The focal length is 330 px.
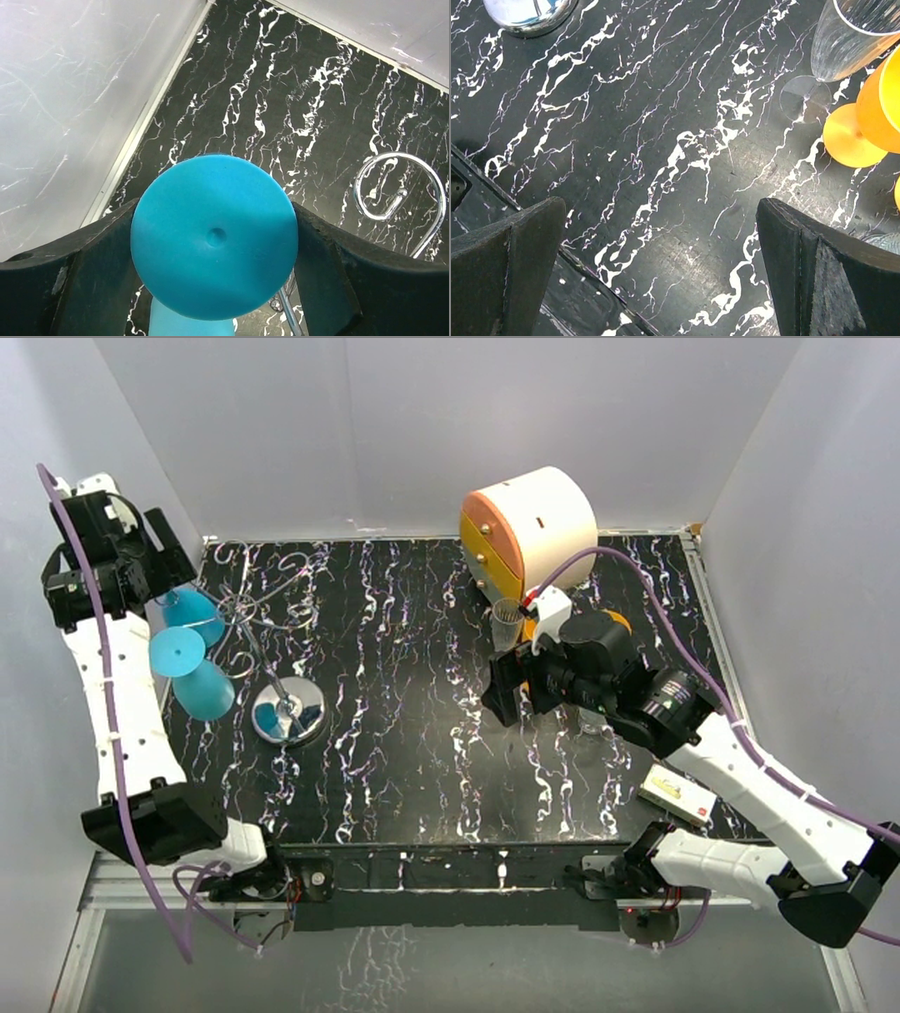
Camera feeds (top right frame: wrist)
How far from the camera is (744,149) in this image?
39.1 centimetres

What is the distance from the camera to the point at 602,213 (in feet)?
1.363

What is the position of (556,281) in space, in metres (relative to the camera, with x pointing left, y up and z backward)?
(0.153, -0.146, -0.420)

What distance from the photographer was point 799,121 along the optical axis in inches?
15.06

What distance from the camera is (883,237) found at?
0.304 meters

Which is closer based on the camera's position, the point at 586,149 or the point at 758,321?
the point at 758,321

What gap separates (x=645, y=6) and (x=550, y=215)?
38.3 centimetres

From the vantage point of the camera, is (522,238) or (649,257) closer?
(522,238)

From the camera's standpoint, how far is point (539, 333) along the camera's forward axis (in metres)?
0.413

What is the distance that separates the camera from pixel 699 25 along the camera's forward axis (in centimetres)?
41.8

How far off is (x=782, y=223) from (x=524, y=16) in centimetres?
46.5

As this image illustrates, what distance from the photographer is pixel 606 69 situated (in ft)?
1.428

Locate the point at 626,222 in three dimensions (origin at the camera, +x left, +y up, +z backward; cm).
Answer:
(6.1, -6.8, -40.9)

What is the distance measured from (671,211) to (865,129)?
227 millimetres

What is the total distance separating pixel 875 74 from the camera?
23.0cm

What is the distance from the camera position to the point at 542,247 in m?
0.122

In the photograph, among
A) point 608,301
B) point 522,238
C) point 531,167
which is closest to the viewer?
point 522,238

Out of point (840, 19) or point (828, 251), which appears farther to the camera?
point (840, 19)

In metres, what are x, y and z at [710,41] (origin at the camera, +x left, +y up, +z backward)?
(-0.044, 0.161, -0.413)

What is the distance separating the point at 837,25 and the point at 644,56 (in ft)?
0.909

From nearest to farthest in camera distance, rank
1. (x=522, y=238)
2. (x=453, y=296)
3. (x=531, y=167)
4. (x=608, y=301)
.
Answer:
(x=453, y=296) < (x=522, y=238) < (x=608, y=301) < (x=531, y=167)

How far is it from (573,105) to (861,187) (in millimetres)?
369

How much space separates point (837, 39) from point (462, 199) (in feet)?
1.602
